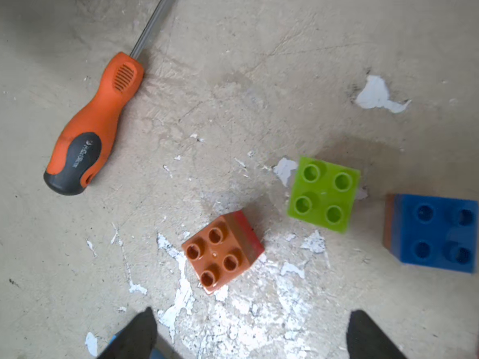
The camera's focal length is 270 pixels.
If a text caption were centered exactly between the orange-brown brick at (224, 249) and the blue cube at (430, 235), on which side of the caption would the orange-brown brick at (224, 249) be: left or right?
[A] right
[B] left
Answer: [B] left
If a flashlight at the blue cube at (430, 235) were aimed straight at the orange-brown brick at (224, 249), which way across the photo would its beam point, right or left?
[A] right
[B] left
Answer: [B] left
